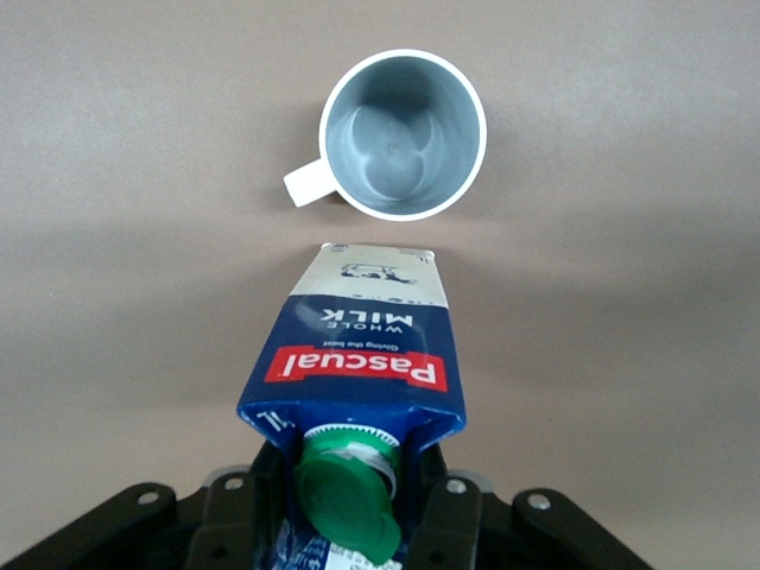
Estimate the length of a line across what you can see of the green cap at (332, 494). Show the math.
True size ≈ 2.7 cm
Edge pixels: (298, 496), (389, 493)
Apparent size = √((389 - 298)² + (496 - 493)²) = 91 px
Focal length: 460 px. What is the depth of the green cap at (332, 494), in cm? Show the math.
Depth = focal length × true size / apparent size = 460 × 2.7 / 91 = 13.6 cm
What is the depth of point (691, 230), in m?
0.341
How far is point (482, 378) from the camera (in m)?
0.363
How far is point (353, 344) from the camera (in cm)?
16.3
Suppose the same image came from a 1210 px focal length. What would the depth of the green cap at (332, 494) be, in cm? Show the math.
Depth = focal length × true size / apparent size = 1210 × 2.7 / 91 = 35.9 cm
